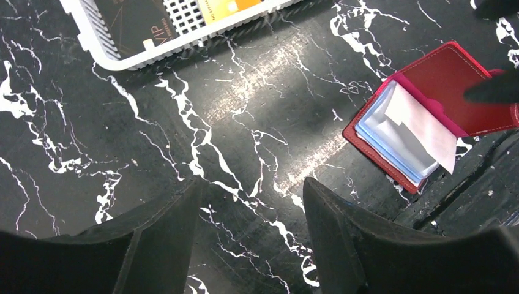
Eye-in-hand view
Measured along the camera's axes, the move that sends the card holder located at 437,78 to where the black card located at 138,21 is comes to 28.6 cm to the left, 5.4 cm up and 0.1 cm back.
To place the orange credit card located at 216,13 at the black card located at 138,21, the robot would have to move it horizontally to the left in the image.
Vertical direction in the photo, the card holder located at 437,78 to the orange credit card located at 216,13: up.
